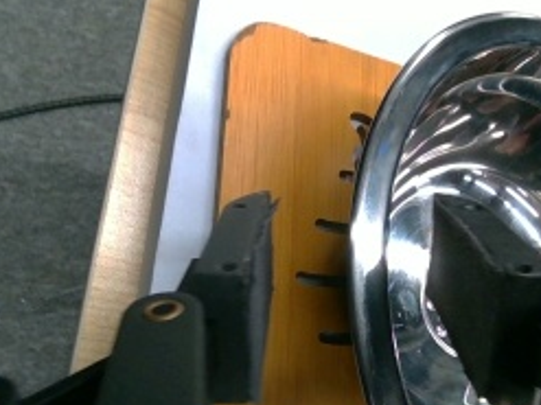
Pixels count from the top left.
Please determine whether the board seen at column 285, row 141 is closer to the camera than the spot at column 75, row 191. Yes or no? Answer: Yes
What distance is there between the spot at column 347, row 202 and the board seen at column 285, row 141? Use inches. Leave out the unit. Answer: 1.0
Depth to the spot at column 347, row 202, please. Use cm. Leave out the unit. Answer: 13.8
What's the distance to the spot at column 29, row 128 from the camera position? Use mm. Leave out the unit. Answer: 777
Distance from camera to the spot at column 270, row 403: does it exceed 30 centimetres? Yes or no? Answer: No
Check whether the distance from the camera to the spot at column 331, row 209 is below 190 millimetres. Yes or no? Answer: Yes
